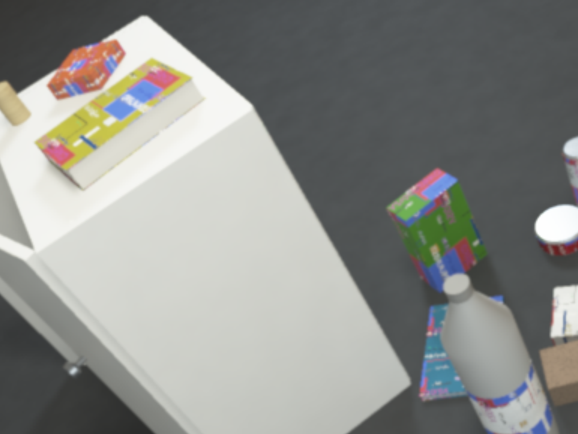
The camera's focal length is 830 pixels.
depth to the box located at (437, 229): 1.269 m
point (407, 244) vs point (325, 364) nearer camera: Point (325, 364)
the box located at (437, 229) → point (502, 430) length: 0.376 m
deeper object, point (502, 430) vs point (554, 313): Point (554, 313)
